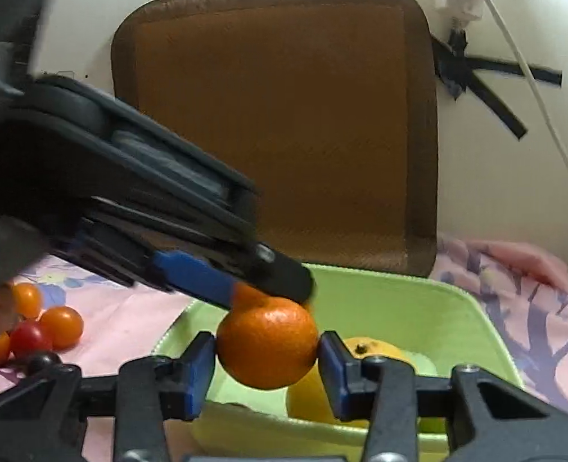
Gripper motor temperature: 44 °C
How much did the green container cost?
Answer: I can't tell its price from a photo.
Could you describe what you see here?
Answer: A dark gripper is at a round orange item by a light green container, which has a yellow fruit-like item inside. Small red and orange round items sit on a patterned pink cloth to the left. A brown panel with a darker border stands behind, in front of a pale wall with black tape on it.
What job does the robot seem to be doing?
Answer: Moving a round orange item into or out of a container
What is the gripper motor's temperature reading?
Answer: The gripper motor reads 44 °C.
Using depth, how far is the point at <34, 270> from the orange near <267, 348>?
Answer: Approximately 34.9 cm.
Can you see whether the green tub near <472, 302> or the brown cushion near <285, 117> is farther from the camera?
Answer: The brown cushion.
